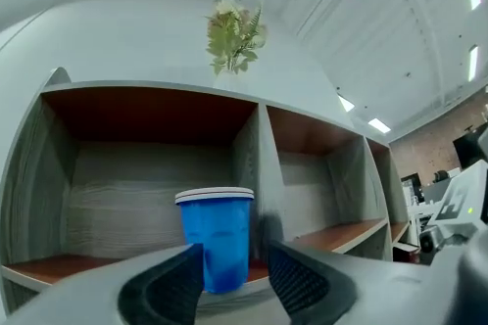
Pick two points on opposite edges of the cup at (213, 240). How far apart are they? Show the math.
Real span ≈ 5.7 cm
Edge pixels: (185, 240), (250, 240)
Apparent span = 250 − 185 = 65 px
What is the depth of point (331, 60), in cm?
147.2
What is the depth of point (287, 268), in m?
0.071
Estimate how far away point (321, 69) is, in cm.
71.1
